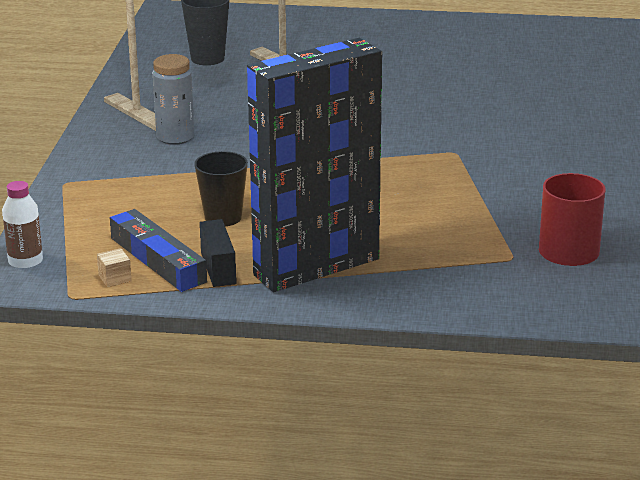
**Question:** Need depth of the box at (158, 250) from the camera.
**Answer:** approx. 7.4 feet

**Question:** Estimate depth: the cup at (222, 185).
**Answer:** approx. 7.7 feet

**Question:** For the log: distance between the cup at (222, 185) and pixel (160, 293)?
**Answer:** approx. 0.7 feet

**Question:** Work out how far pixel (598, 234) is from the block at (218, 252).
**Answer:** approx. 1.8 feet

